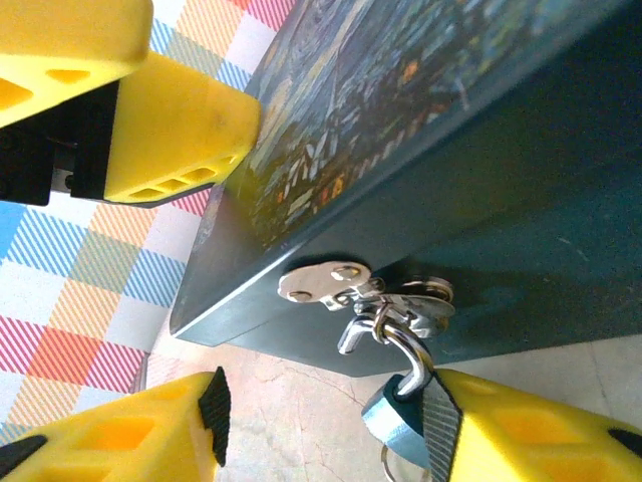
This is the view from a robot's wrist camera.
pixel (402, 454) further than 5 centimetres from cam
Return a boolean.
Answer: true
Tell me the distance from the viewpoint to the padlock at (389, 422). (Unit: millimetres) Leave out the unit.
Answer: 93
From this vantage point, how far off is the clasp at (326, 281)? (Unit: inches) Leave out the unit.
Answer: 3.0
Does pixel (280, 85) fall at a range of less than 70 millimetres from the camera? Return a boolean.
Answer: false
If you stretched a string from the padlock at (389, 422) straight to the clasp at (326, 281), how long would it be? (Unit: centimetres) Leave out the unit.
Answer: 4.3
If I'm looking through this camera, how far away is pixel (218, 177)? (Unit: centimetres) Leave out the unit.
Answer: 14.5
